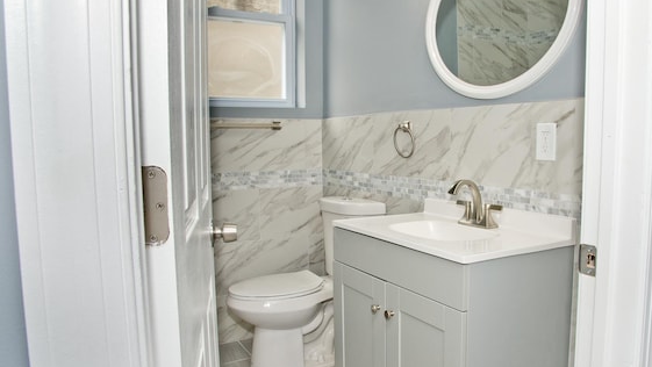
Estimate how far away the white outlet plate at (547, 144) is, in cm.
172.6
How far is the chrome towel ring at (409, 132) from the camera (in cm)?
242.4
